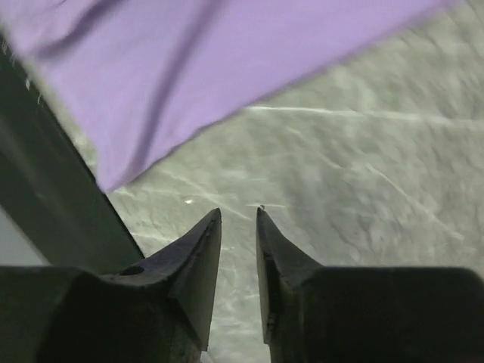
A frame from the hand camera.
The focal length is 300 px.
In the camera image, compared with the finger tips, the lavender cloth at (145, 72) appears higher.
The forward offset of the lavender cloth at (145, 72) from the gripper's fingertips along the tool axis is 10.2 cm.
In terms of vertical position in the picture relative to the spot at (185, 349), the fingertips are further up.
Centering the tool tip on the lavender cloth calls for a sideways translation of 6.5 cm left.
